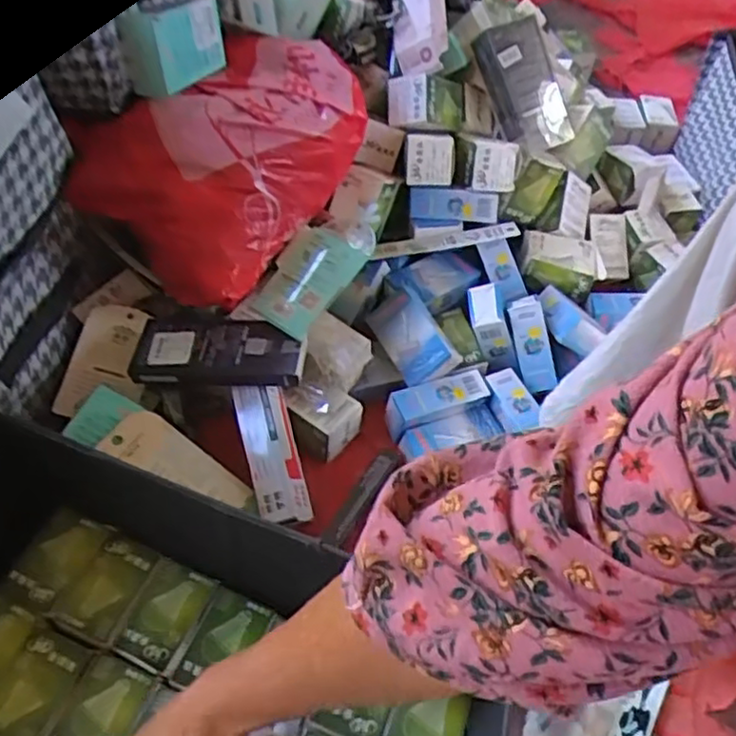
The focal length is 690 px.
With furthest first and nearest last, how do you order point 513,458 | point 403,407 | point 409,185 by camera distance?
point 409,185, point 403,407, point 513,458

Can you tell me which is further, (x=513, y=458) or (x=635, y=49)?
(x=635, y=49)

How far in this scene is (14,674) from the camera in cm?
50.6

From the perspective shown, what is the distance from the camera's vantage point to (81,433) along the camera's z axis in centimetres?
62.5

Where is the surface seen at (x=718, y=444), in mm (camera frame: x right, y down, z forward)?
(102, 22, 201)

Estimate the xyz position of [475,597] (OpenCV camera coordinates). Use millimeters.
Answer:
(41, 86, 259)

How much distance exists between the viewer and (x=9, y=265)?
59.1 centimetres

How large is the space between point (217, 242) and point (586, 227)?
46.0 centimetres

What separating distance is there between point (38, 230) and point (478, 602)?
1.778 feet

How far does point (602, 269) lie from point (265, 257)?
407mm

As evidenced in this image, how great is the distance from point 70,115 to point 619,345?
540 millimetres

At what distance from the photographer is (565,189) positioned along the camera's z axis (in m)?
0.813

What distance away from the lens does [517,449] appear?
0.895 ft

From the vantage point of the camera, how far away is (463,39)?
2.567 ft

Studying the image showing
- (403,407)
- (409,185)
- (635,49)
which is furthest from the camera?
(635,49)

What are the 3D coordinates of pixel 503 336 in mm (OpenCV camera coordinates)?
(142, -33, 723)

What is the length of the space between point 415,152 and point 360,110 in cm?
7.9

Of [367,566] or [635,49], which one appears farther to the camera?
[635,49]

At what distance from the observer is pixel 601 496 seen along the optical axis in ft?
0.753

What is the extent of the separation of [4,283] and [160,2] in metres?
0.297

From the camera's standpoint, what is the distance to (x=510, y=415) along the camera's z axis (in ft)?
2.322

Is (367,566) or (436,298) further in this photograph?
(436,298)

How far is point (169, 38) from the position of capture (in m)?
0.613
